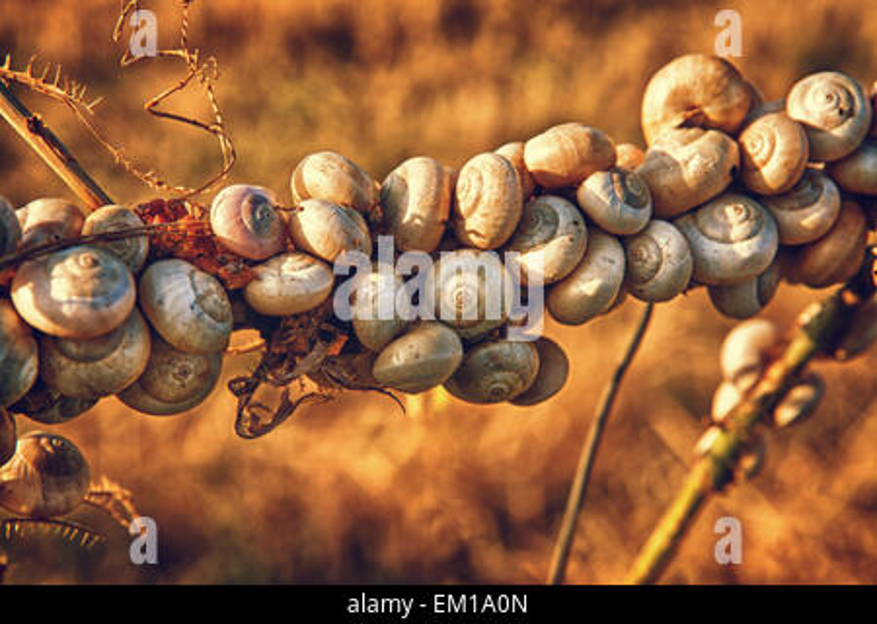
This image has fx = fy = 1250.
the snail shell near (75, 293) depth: 15 cm
